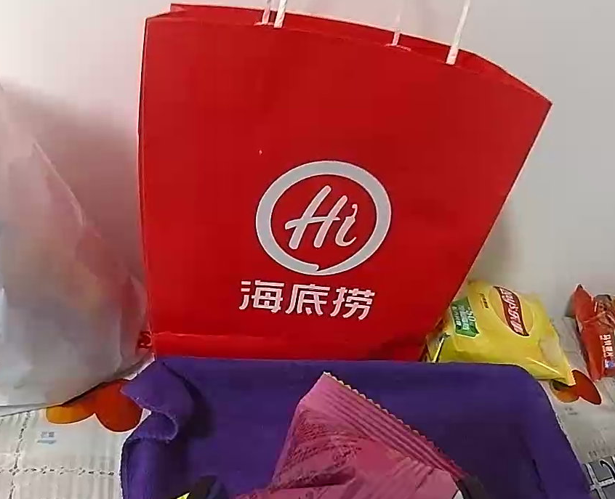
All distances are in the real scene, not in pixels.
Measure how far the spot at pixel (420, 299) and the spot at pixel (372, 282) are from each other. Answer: ~4.2 centimeters
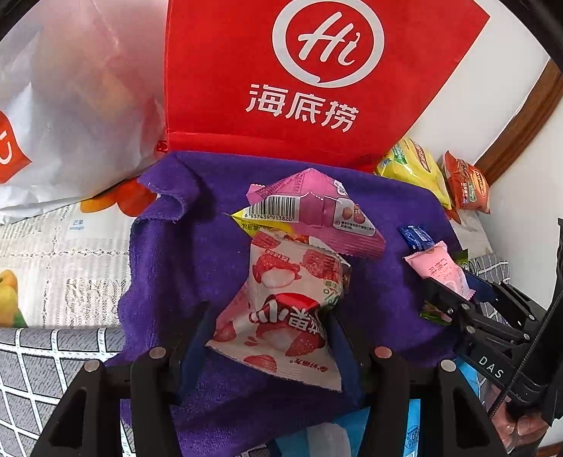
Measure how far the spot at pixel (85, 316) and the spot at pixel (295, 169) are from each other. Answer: ~21.8 centimeters
